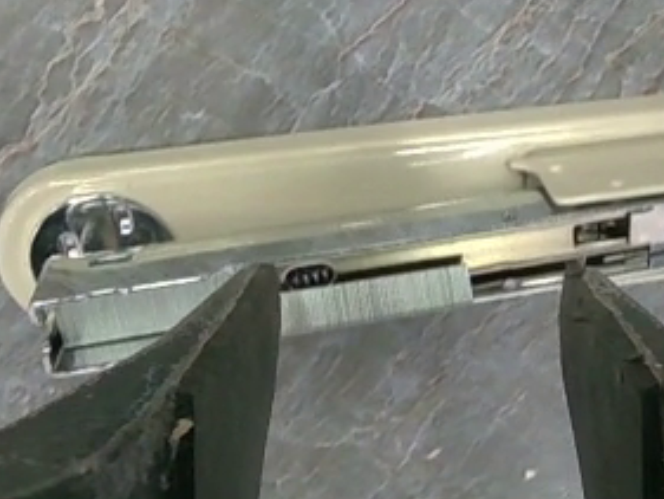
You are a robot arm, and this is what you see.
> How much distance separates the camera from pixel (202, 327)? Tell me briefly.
The distance from the camera to pixel (202, 327) is 120 mm.
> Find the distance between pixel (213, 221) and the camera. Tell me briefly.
From where the picture was taken, pixel (213, 221) is about 193 mm away.
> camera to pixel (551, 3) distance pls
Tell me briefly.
Seen from the camera, pixel (551, 3) lies at a depth of 177 mm.
